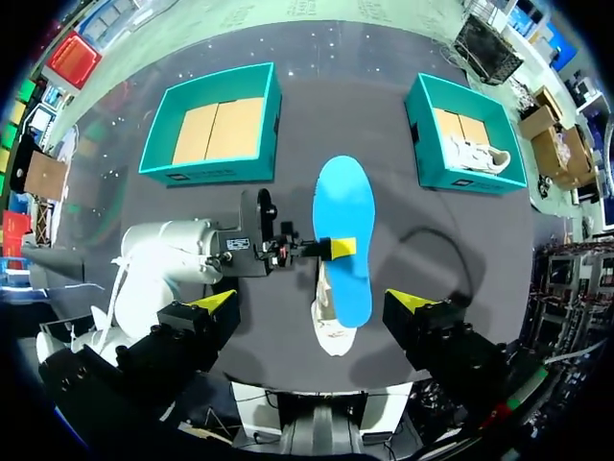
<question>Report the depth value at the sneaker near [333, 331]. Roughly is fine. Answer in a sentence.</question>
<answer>I'd estimate 39 cm.</answer>
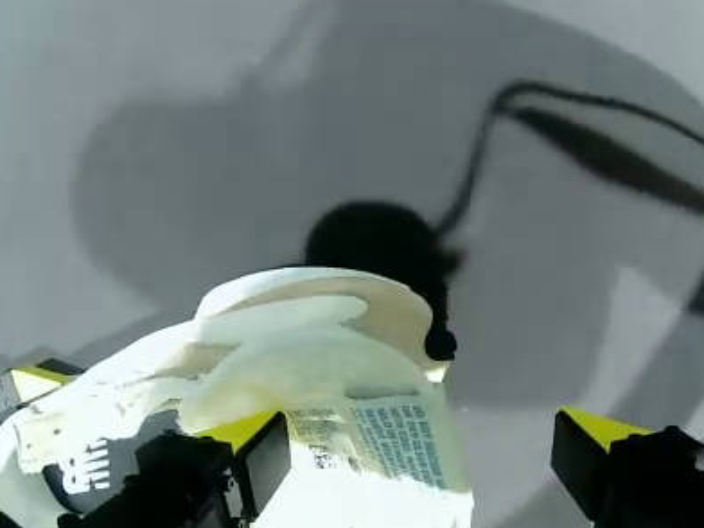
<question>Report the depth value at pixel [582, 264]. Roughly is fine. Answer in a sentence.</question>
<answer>I'd estimate 20 cm.</answer>
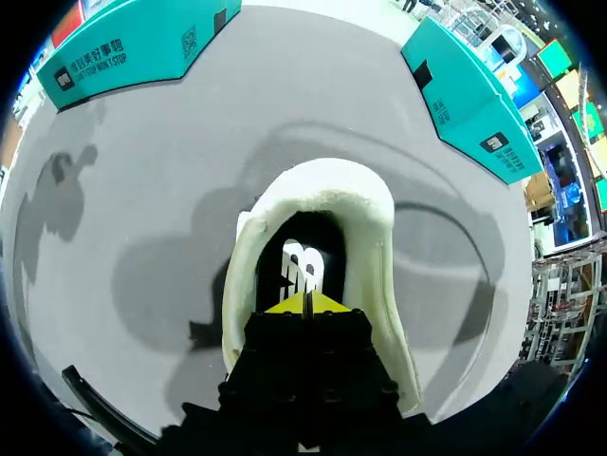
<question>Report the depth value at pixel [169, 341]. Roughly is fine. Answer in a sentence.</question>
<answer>I'd estimate 12 cm.</answer>
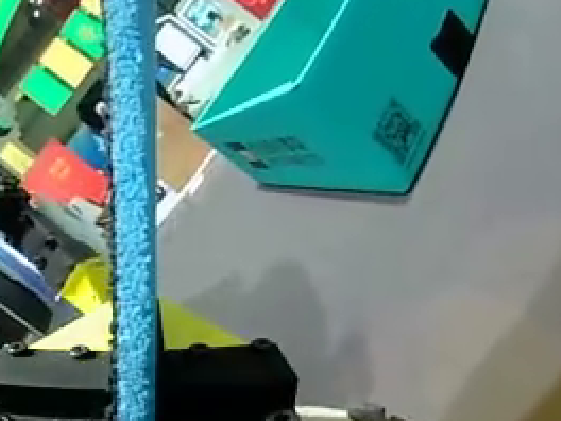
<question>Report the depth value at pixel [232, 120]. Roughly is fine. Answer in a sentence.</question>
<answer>I'd estimate 49 cm.</answer>
